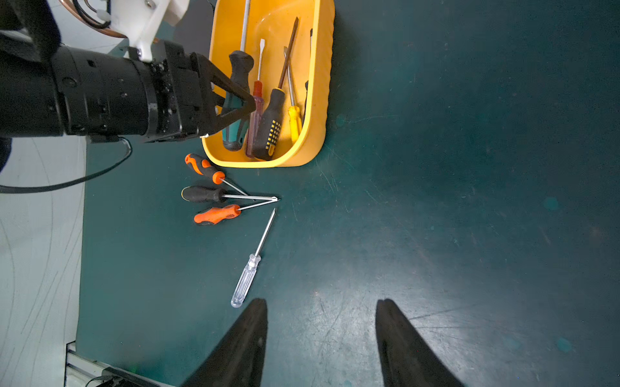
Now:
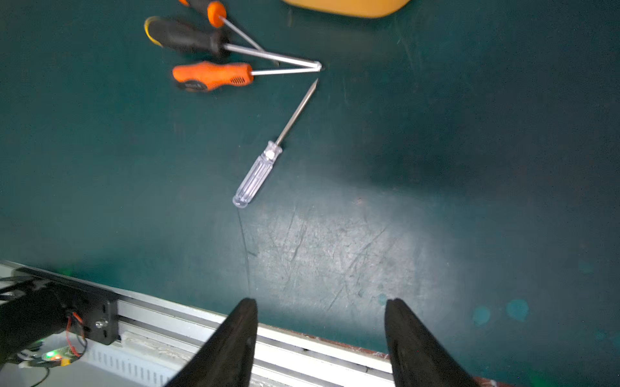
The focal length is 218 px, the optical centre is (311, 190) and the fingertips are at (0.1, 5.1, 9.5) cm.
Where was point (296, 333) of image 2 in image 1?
out of view
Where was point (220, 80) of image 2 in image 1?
[220, 217]
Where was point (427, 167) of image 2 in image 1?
[356, 261]
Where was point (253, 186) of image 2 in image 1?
[244, 289]
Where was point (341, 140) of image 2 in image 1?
[297, 246]
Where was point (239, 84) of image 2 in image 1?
[231, 217]
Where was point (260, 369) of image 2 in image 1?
out of view
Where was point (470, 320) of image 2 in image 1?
out of view
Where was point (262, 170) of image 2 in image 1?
[248, 276]
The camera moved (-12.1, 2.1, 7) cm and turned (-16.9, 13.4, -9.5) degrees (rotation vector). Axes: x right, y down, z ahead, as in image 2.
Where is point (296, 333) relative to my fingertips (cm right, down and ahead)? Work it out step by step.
Same point in image 1: out of view, so can't triangulate
Depth ≈ 24.4 cm
Right of the camera ≈ -1.7 cm
Down from the camera ≈ 15.0 cm
Offset = (right, down, depth) - fingertips = (-1.7, 15.0, 24.4) - (0.1, 5.1, 9.5) = (-1.8, 9.9, 14.9) cm
Is that point where the fingertips would close? no
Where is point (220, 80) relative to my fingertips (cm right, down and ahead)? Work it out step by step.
Same point in image 1: (220, 217)
Lens distortion: small
Corrected for the turn = (220, 217) rotated by (16.9, -13.4, 9.5) degrees = (152, 129)
Disparity in x = 152 - 220 = -68 px
Pixels from centre = 152 - 311 = -159 px
Depth = (focal length · move right - pixels from centre · move ahead) / disparity = (218 · (-12.1) - (-159) · 7) / (-68) = (-2637.8 - (-1113)) / (-68) = -1524.8 / (-68) = 22.4 cm
Right of the camera ≈ -9.5 cm
Down from the camera ≈ -10.6 cm
Offset = (right, down, depth) - fingertips = (-9.5, -10.6, 22.4) - (0.1, 5.1, 9.5) = (-9.6, -15.7, 12.9) cm
Is that point where the fingertips would close? no
